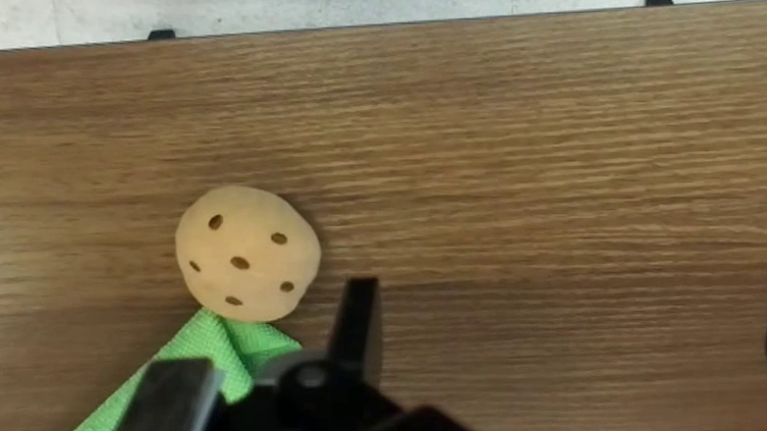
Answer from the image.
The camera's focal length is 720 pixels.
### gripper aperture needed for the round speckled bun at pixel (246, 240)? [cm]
Looks like 5.7 cm.

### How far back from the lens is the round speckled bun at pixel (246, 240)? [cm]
It's about 28.3 cm away.

